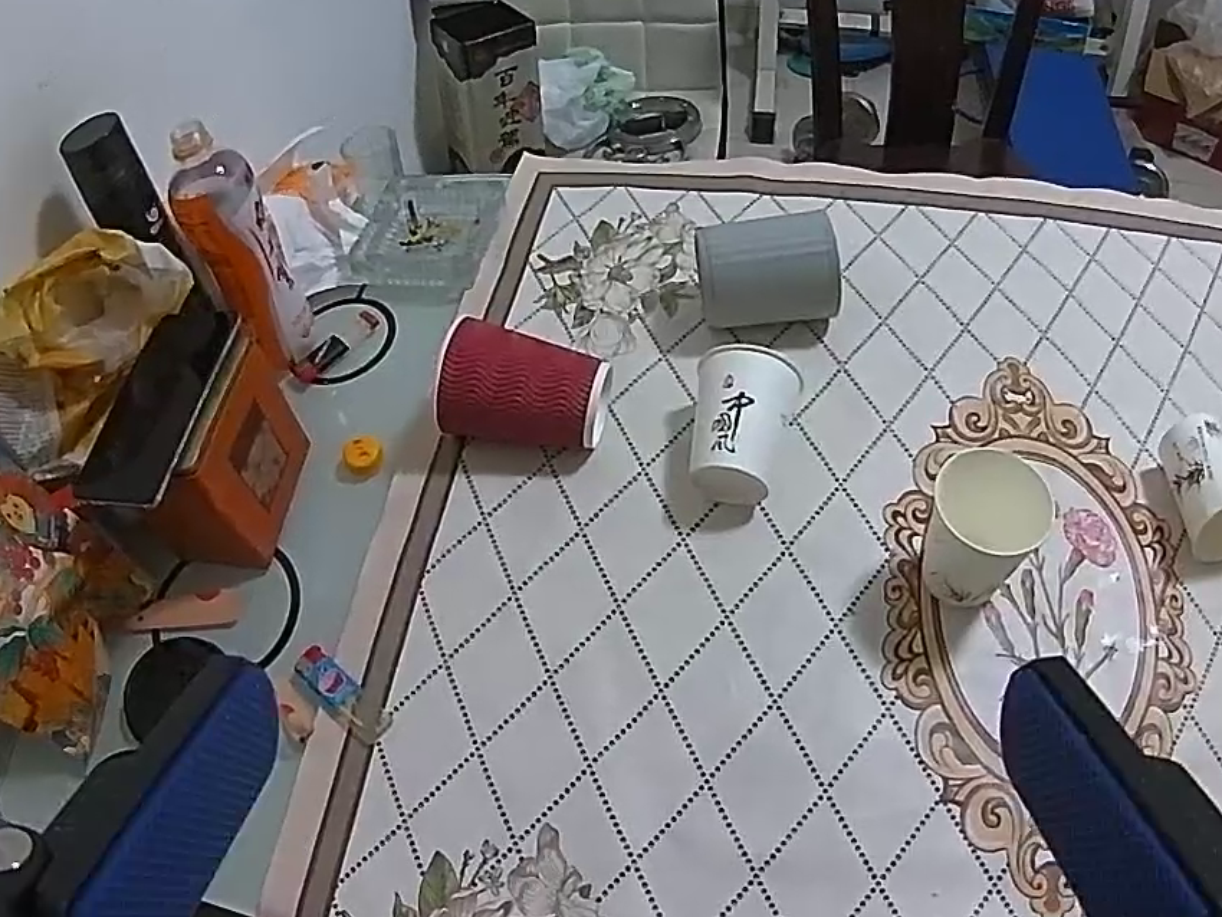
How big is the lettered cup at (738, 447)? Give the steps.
True span: about 10.5 cm
Opposite edges: (730, 506), (754, 347)
Span in pixels = sqrt((754 - 730)^2 + (506 - 347)^2) = 161 px
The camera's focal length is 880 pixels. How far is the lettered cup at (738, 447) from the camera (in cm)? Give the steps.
Distance = focal length * true span / span in pixels = 880 * 10.5 / 161 = 57.4 cm
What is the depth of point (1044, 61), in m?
1.807
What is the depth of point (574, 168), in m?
0.840
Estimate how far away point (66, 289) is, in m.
0.509
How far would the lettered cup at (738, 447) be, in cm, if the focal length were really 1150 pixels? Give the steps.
Distance = focal length * true span / span in pixels = 1150 * 10.5 / 161 = 75.0 cm
